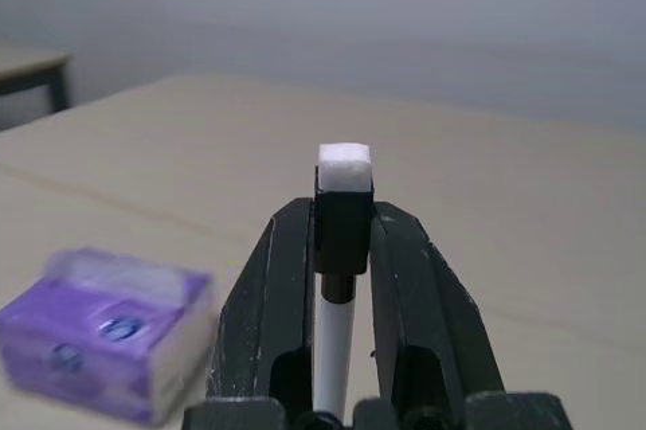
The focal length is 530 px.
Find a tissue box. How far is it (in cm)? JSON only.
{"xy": [110, 332], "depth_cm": 33.2}
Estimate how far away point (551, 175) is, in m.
0.700
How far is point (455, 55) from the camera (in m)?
1.197
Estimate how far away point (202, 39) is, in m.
1.563
